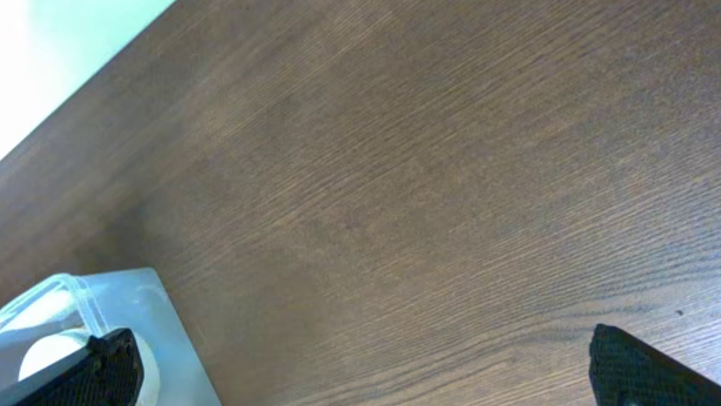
Quick one: lateral offset from the jaws to the container located at (81, 308) in centimeters? 21.8 to the left
I'd like the distance from the camera to the container located at (81, 308). Answer in centimeters. Number only. 35.0
